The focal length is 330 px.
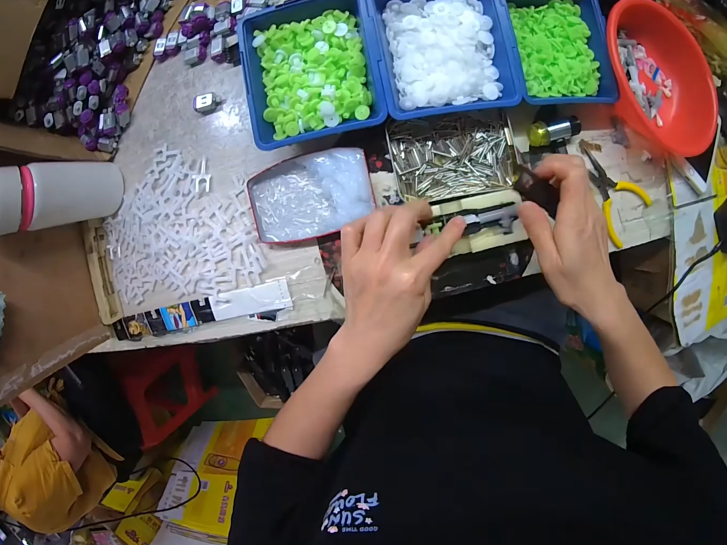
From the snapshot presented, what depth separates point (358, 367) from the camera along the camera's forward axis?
0.266 meters

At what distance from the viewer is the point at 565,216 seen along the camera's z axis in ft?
0.673

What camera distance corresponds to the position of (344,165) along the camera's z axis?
0.293 metres

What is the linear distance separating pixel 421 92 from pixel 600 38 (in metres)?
0.209

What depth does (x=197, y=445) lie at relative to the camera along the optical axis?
1175 mm

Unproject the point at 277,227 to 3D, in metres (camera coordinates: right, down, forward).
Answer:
(-0.090, -0.045, 0.330)

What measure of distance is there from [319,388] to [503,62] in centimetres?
34.0

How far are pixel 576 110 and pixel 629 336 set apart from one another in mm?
244

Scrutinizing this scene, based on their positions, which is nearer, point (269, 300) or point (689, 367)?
point (269, 300)

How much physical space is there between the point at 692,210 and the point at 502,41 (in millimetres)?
348

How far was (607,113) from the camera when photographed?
0.267 metres

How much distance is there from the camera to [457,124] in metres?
0.279

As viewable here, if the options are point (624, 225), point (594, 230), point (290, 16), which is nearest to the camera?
point (594, 230)

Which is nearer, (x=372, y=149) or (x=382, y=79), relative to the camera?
(x=382, y=79)

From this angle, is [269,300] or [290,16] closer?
[290,16]

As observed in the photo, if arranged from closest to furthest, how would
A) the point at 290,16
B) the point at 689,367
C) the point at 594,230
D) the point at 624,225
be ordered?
the point at 594,230 → the point at 290,16 → the point at 624,225 → the point at 689,367

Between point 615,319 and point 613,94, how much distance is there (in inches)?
8.99

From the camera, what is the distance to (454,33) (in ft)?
0.752

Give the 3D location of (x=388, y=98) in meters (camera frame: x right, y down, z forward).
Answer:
(0.018, -0.145, 0.248)

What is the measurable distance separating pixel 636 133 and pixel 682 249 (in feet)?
0.567

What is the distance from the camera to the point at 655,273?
386 mm

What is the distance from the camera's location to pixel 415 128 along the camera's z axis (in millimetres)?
285

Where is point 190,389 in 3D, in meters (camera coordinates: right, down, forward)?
(-0.631, 0.422, 1.014)
